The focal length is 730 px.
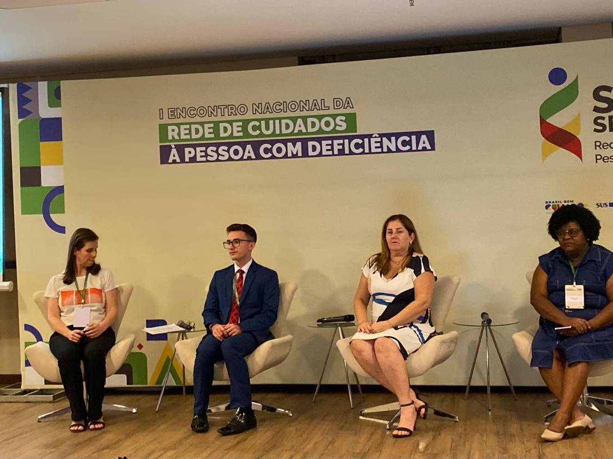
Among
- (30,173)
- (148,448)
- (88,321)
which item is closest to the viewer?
(148,448)

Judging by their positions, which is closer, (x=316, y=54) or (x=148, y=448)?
(x=148, y=448)

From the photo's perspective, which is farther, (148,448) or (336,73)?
(336,73)

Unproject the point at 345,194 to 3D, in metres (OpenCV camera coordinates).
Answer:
(0.30, -0.27, 5.55)

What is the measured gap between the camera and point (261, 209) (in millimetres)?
5666

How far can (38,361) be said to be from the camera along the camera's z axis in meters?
4.80

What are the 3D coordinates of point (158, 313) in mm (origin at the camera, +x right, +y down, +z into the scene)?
(-1183, 668, 5816)

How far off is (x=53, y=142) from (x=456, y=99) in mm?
3220

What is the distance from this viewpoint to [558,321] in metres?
4.22

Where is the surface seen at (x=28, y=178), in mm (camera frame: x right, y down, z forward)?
(-2261, -413, 5940)

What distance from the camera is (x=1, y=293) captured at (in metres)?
6.37

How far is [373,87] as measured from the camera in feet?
18.1

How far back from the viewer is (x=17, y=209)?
5953 millimetres

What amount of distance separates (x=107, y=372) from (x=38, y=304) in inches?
31.5

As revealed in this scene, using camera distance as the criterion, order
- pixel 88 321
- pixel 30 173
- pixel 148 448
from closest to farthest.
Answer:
1. pixel 148 448
2. pixel 88 321
3. pixel 30 173

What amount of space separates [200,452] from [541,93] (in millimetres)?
3437

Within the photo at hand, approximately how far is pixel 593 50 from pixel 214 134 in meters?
2.89

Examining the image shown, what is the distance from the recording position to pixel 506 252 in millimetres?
5330

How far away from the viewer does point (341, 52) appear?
6065 millimetres

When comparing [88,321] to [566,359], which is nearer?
[566,359]

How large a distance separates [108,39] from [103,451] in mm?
3075

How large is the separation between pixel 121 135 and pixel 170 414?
2.27 meters

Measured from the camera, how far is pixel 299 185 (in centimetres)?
561
